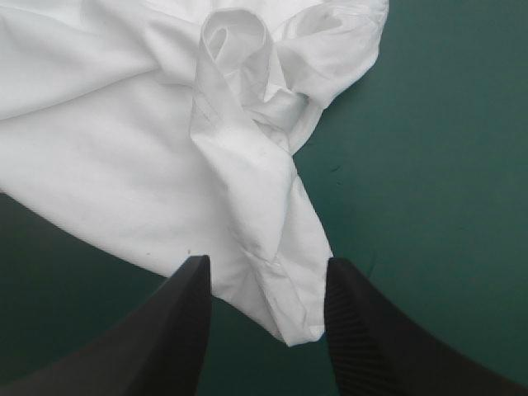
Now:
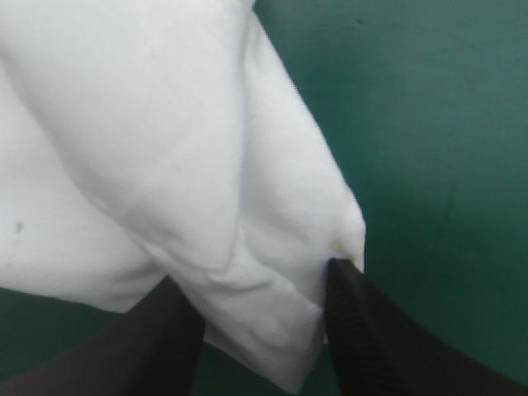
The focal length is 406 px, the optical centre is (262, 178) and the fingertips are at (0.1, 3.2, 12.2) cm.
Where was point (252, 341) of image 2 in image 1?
[274, 304]
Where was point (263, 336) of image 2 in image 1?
[279, 303]
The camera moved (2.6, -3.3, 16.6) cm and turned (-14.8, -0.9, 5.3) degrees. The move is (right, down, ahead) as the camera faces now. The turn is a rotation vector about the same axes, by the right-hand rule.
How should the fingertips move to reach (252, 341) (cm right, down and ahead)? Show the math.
In image 1: (274, 304)
Lens distortion: small
Without the rotation = (274, 304) rotated by (14.8, 0.9, -5.3) degrees = (286, 194)
Shift in y = 194 - 341 = -147 px
Pixels from centre = 194 - 178 = 16 px
Depth = (focal length * move down - pixels from centre * move ahead) / shift = (406 * (-3.3) - 16 * 16.6) / (-147) = (-1339.8 - 265.6) / (-147) = -1605.4 / (-147) = 10.9 cm
Right of the camera = (x - centre x) * depth / focal length = (252 - 262) * 10.9 / 406 = -0.3 cm
Down from the camera = (y - centre y) * depth / focal length = (341 - 178) * 10.9 / 406 = 4.4 cm
Offset = (right, down, depth) - fingertips = (-0.3, 4.4, 10.9) - (0.1, 3.2, 12.2) = (-0.4, 1.2, -1.3) cm
Would closing now pinch that exact spot? yes
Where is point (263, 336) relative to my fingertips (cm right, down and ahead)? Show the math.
In image 1: (279, 303)
Lens distortion: small
Without the rotation = (279, 303) rotated by (14.8, 0.9, -5.3) degrees = (291, 192)
Shift in y = 192 - 336 = -144 px
Pixels from centre = 192 - 178 = 14 px
Depth = (focal length * move down - pixels from centre * move ahead) / shift = (406 * (-3.3) - 14 * 16.6) / (-144) = (-1339.8 - 232.4) / (-144) = -1572.2 / (-144) = 10.9 cm
Right of the camera = (x - centre x) * depth / focal length = (263 - 262) * 10.9 / 406 = 0.0 cm
Down from the camera = (y - centre y) * depth / focal length = (336 - 178) * 10.9 / 406 = 4.2 cm
Offset = (right, down, depth) - fingertips = (0.0, 4.2, 10.9) - (0.1, 3.2, 12.2) = (-0.1, 1.0, -1.3) cm
Would closing now pinch that exact spot? yes
